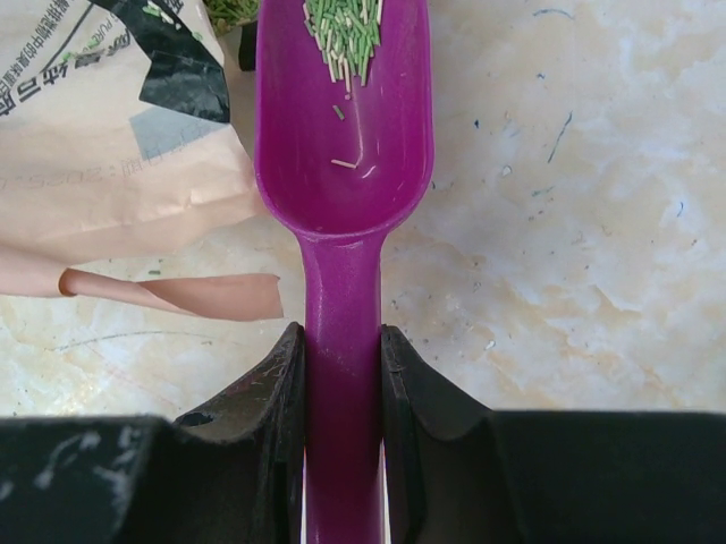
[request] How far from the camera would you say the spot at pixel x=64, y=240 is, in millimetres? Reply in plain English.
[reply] The estimated depth of the spot at pixel x=64, y=240 from the camera is 148 mm.
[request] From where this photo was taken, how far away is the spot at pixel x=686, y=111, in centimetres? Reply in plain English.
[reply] The z-distance from the camera to the spot at pixel x=686, y=111 is 20.0 cm.
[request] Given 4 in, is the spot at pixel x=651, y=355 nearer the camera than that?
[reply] Nope
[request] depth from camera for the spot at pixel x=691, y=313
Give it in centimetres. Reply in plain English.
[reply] The range from the camera to the spot at pixel x=691, y=313 is 21.1 cm.
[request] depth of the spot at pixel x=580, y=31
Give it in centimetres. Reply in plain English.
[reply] Seen from the camera, the spot at pixel x=580, y=31 lies at a depth of 19.8 cm.
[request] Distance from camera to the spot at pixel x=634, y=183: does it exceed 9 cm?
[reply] Yep
